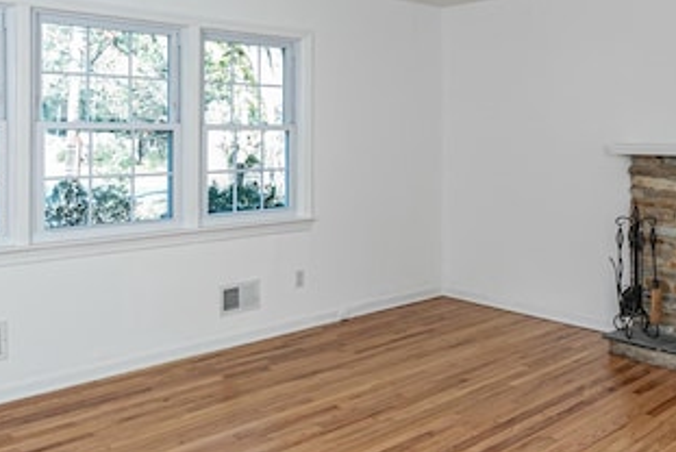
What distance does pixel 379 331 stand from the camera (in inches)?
211

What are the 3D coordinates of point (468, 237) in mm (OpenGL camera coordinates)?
(1121, -95, -6209)

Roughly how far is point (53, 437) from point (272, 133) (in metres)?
2.55

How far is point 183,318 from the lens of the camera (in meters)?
4.78

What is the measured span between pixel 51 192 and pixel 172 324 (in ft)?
3.65

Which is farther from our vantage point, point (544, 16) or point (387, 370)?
point (544, 16)

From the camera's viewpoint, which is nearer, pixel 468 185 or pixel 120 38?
pixel 120 38

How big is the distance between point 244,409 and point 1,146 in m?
1.93

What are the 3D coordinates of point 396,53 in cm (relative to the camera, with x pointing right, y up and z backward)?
(49, 142, -589)

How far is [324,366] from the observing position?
459 centimetres

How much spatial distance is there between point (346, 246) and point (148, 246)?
166 centimetres

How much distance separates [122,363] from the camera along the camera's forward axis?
14.7 feet

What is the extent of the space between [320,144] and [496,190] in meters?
1.54

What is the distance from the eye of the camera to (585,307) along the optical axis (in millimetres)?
5347

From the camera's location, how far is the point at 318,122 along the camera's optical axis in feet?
17.7

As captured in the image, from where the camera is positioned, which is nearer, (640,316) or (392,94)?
(640,316)

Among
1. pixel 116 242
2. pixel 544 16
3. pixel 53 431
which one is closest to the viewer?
pixel 53 431

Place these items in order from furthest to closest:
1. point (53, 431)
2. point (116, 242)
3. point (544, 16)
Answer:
point (544, 16) > point (116, 242) > point (53, 431)

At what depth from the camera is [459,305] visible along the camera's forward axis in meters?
6.08

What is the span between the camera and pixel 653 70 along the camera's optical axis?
190 inches

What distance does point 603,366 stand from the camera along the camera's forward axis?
14.8 ft

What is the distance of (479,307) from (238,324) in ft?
6.79

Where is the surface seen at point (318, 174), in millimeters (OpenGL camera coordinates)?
(-139, 388, -5452)
